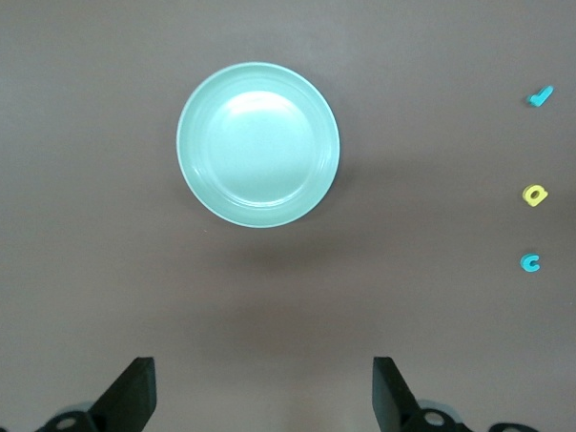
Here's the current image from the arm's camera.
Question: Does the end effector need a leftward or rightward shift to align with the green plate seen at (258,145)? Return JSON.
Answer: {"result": "left"}

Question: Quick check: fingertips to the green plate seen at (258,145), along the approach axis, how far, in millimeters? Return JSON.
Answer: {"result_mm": 313}

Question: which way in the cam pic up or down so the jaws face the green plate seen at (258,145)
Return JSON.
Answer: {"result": "up"}

